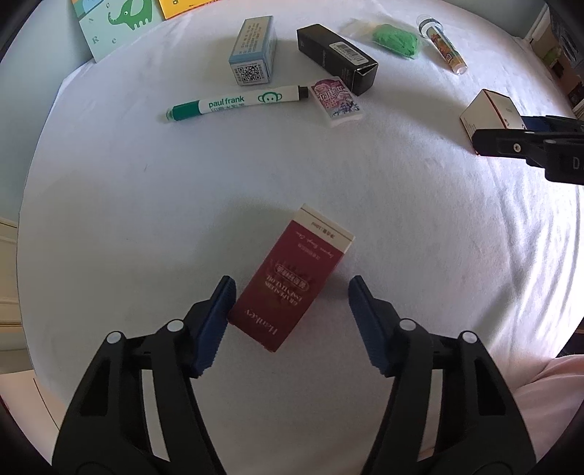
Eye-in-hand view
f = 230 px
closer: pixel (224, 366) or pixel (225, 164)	pixel (224, 366)
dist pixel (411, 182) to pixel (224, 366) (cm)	17
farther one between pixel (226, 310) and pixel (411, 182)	pixel (411, 182)
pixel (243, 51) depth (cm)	13
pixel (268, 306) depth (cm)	10
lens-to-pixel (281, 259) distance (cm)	10
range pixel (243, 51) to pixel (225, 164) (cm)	9
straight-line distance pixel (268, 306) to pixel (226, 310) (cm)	2
